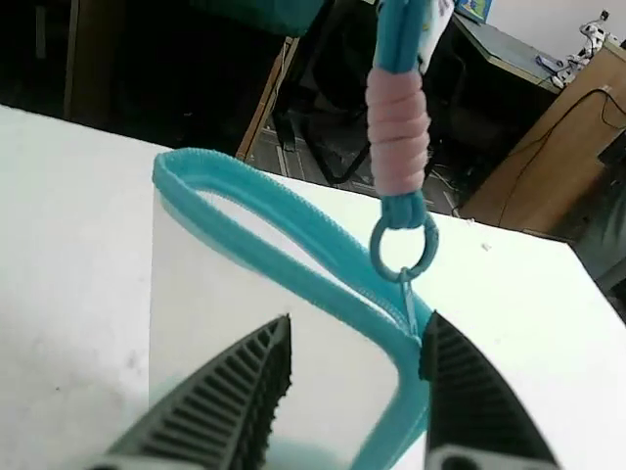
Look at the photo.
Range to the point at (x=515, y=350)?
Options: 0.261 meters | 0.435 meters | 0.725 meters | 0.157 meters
0.435 meters
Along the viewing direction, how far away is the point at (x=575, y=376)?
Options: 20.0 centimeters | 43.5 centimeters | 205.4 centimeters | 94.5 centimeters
43.5 centimeters
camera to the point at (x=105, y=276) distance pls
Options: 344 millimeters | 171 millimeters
344 millimeters
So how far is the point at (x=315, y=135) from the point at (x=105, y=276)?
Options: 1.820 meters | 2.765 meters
1.820 meters
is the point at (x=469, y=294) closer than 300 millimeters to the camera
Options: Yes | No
No
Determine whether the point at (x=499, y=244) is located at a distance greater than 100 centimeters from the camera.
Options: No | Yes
No
